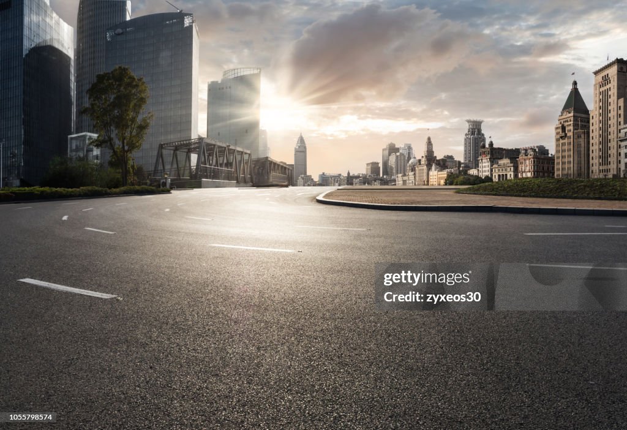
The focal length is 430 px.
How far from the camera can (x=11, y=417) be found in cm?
247

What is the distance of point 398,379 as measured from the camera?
2805 millimetres

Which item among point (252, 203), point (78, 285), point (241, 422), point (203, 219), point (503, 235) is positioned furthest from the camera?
point (252, 203)

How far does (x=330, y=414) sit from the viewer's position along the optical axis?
2.43m

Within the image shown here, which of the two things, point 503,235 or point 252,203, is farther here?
point 252,203

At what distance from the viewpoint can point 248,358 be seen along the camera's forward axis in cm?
317

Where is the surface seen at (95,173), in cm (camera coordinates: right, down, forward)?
(-2188, -422, 4294)

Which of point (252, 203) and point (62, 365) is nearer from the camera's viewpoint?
point (62, 365)

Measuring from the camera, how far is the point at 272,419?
94.3 inches

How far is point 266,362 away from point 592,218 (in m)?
14.9

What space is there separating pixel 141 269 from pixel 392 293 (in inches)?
145

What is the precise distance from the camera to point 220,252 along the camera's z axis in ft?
25.9

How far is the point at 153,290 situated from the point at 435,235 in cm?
686

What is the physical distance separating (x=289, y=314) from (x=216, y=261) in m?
3.12

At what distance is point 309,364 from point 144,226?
34.7 ft

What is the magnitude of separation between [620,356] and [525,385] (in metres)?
1.01

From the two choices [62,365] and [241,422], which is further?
[62,365]

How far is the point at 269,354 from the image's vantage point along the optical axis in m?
3.23

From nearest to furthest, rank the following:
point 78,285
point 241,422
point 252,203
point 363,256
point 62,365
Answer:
point 241,422
point 62,365
point 78,285
point 363,256
point 252,203

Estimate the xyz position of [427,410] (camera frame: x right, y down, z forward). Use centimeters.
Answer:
(65, 112, 245)

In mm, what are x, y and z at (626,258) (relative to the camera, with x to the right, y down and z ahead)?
(5160, 713, 7051)

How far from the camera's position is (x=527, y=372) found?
2910 mm

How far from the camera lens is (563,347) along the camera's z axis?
3340mm
